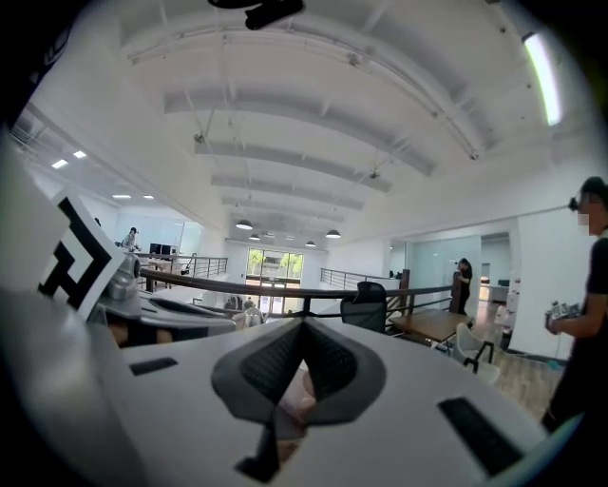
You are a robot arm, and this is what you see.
The camera's distance to pixel (276, 224) comes out to 6.54 metres.
Pixel (337, 126) and pixel (433, 283) differ in depth, and the closer of them is pixel (337, 126).
The range from the camera to pixel (425, 279) is 4.04 metres.
Looking at pixel (298, 211) and pixel (374, 193), the one further back is pixel (298, 211).
